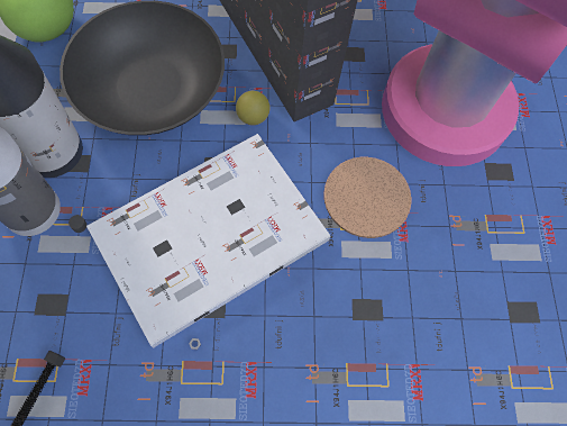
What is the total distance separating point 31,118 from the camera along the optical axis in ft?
1.629

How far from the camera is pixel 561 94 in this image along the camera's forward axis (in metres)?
0.660

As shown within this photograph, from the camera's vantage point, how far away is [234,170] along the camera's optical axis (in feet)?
1.936

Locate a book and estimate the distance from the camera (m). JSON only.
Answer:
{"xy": [206, 237], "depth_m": 0.561}

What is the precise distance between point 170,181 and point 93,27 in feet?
0.676

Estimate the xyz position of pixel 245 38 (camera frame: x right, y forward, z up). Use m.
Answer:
(-0.046, 0.662, 0.206)

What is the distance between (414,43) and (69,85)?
403mm

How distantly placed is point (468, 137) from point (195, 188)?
289 mm

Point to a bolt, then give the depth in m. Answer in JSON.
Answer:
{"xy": [39, 384], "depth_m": 0.504}

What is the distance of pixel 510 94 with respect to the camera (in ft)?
2.018

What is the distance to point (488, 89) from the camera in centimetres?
53.3

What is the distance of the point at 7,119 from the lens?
1.588 feet

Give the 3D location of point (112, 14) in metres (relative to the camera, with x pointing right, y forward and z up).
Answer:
(-0.195, 0.632, 0.226)

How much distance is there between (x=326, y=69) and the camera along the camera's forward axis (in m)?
0.563

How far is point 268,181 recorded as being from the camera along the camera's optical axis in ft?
1.925
